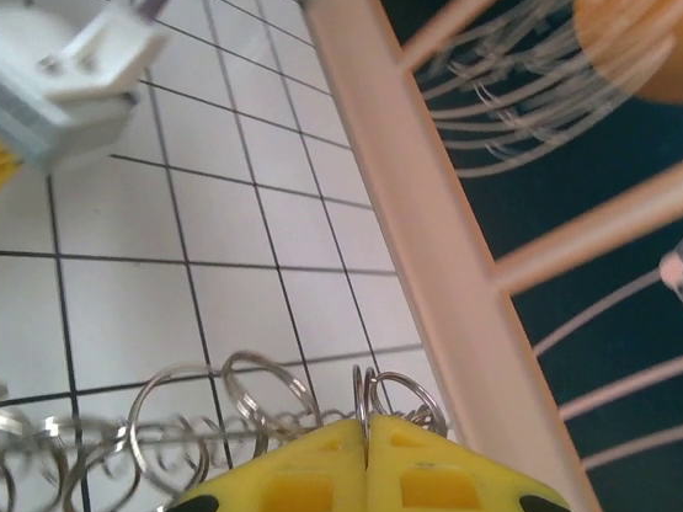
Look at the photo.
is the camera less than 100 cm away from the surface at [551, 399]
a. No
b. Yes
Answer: b
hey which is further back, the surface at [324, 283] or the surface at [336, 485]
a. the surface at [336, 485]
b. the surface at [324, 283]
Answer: b
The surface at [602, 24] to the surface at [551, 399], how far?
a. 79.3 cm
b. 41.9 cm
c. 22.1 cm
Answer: b
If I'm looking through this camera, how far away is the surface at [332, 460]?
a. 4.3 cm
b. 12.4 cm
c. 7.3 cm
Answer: c
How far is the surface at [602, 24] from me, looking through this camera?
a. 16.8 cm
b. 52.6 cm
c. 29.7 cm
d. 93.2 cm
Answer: b
